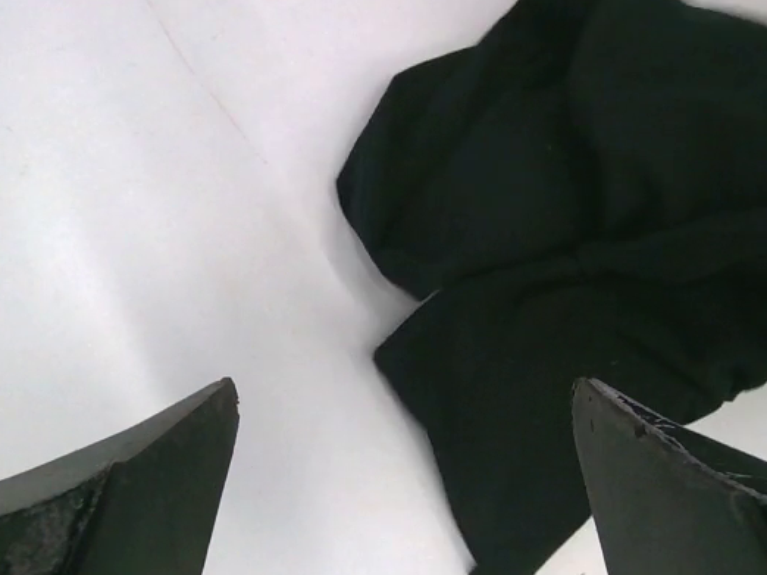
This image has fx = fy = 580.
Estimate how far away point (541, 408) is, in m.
0.327
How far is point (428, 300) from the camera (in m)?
0.324
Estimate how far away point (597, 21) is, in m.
0.346
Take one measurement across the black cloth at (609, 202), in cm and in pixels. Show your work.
Actual size ~ 27.4 cm
Edges: (514, 7), (712, 410)
Apparent size = sqrt((712 - 514)**2 + (410 - 7)**2) = 449 px
